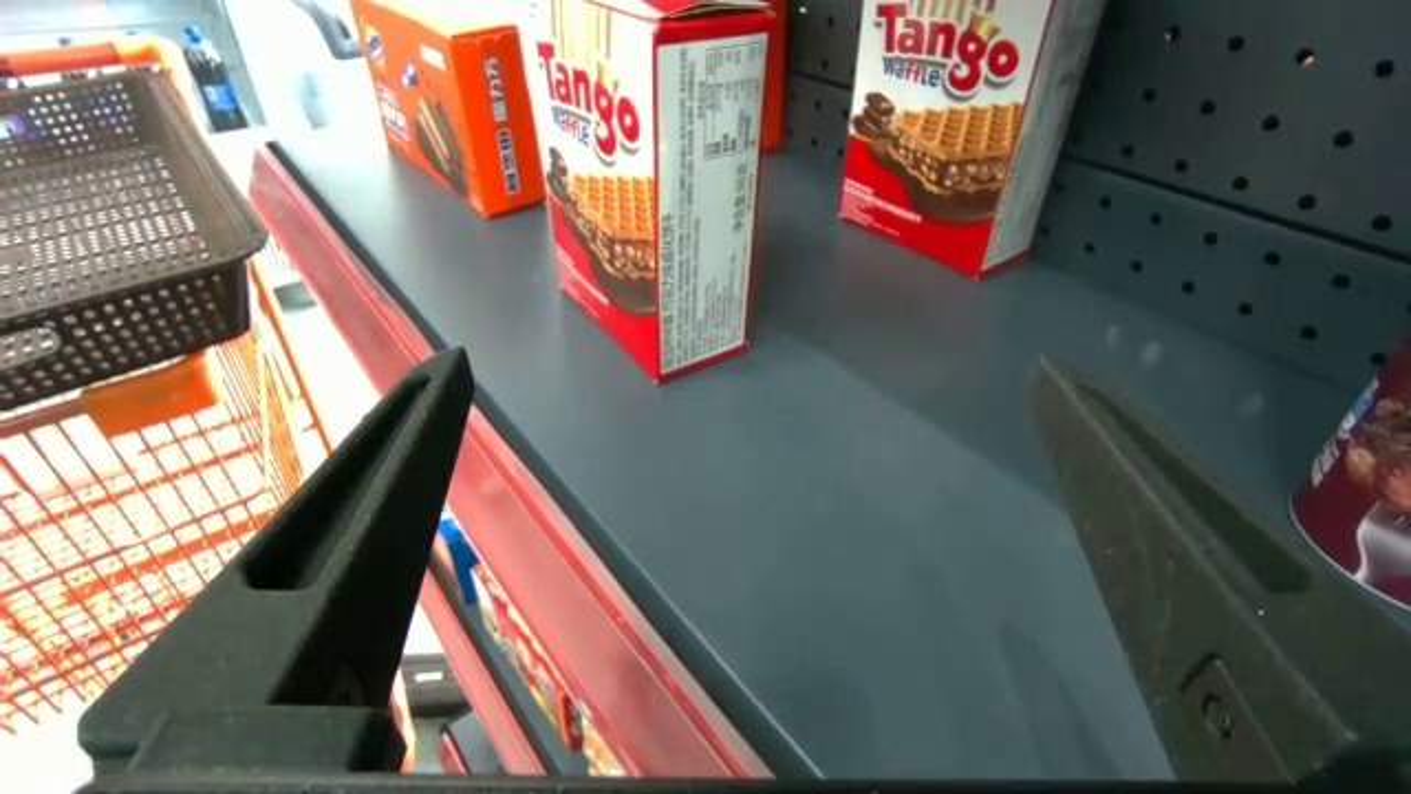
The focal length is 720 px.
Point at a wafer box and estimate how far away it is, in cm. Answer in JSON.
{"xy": [973, 65], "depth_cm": 29.8}
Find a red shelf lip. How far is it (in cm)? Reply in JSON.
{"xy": [673, 737], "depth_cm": 19.0}
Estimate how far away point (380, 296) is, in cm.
34.1
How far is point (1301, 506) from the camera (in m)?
0.23
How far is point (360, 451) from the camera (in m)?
0.09
